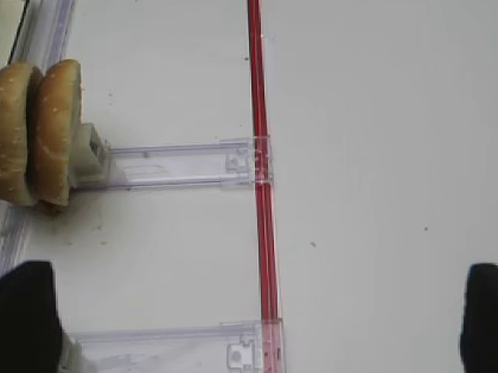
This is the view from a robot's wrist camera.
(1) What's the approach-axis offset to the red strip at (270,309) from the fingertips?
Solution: 7.3 inches
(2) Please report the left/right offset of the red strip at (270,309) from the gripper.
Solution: 0.3 inches right
